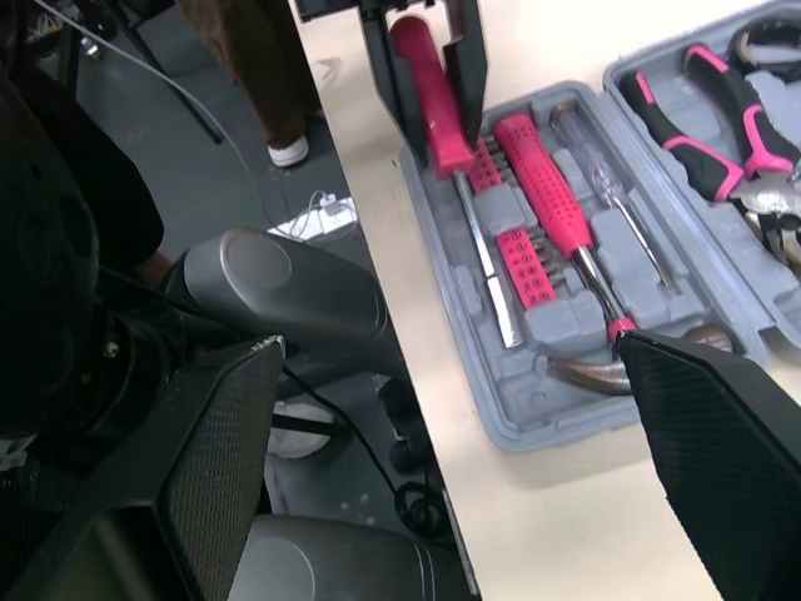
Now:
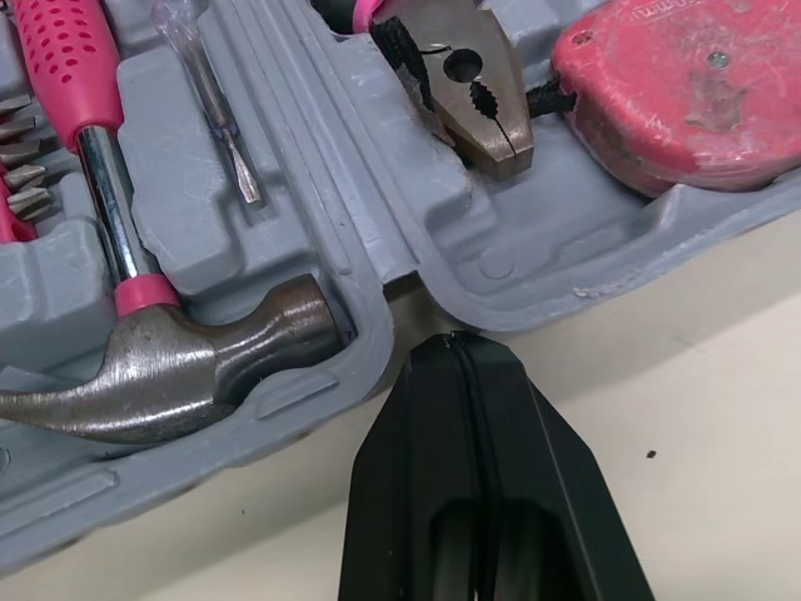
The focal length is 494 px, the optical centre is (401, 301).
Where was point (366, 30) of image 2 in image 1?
[726, 201]
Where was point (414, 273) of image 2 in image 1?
[775, 327]
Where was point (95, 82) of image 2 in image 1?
[582, 225]
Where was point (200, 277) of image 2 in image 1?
[652, 321]
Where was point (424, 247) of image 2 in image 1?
[777, 314]
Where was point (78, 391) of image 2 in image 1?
[608, 367]
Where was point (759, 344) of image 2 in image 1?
out of view
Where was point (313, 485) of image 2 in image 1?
hidden
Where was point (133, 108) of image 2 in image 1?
[604, 238]
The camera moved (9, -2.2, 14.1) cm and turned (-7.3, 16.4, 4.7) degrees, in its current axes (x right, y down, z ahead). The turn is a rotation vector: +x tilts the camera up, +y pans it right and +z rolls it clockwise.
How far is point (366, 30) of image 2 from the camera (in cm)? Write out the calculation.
Match in image 1: (726, 201)
Lens distortion: small
Corrected for the turn = (726, 201) rotated by (7.3, -16.4, -4.7) degrees = (548, 132)
Parallax in x = 548 - 366 = 182 px
Pixels from centre = 548 - 401 = 147 px
Depth = (focal length × move right - pixels from centre × move ahead) / parallax = (494 × 9 - 147 × 14.1) / 182 = (4446 - 2072.7) / 182 = 2373.3 / 182 = 13.0 cm
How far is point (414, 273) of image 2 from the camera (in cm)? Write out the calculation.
Match in image 1: (775, 327)
Lens distortion: small
Corrected for the turn = (775, 327) rotated by (7.3, -16.4, -4.7) degrees = (587, 243)
Parallax in x = 587 - 414 = 173 px
Pixels from centre = 587 - 401 = 186 px
Depth = (focal length × move right - pixels from centre × move ahead) / parallax = (494 × 9 - 186 × 14.1) / 173 = (4446 - 2622.6) / 173 = 1823.4 / 173 = 10.5 cm
